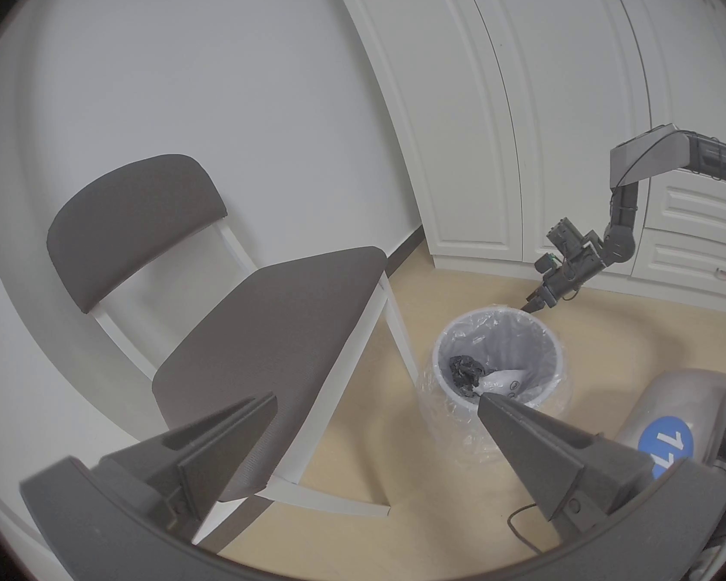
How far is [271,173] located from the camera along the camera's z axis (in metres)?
0.632

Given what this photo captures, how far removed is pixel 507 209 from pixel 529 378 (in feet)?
1.770

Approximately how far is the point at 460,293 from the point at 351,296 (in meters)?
0.686

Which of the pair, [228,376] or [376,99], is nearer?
[228,376]

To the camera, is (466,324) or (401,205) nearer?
(466,324)

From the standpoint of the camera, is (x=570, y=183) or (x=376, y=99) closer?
(x=570, y=183)

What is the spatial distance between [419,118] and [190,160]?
68.2 cm

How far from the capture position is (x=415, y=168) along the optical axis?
0.751 m

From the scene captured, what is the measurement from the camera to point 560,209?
1.662 feet

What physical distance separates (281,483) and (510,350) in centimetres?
48.1

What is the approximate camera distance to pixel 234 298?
1.412ft

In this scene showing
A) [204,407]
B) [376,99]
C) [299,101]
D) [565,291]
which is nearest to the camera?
[204,407]

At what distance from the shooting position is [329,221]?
2.716 ft

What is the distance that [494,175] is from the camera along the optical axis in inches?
23.02

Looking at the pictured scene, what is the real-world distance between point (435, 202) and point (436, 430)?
0.759 metres

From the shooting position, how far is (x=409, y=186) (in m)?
1.156

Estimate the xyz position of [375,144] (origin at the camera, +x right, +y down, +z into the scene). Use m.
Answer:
(0.050, -0.679, 0.921)

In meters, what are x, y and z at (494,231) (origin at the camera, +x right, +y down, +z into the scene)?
(0.472, -0.212, 0.711)

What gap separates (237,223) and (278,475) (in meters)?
0.630

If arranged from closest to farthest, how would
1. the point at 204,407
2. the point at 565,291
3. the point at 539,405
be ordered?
the point at 204,407 → the point at 539,405 → the point at 565,291

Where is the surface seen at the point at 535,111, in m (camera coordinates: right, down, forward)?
(0.454, -0.478, 0.387)

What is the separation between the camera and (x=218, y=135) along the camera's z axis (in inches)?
19.29

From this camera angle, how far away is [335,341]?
0.769 ft
